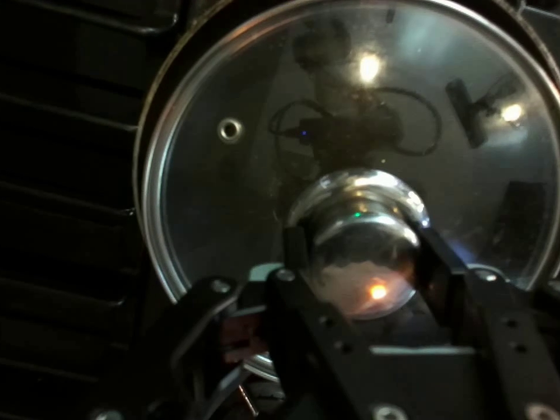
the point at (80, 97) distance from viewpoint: 234 millimetres
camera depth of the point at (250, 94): 177 millimetres
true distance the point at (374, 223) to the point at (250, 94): 73 millimetres
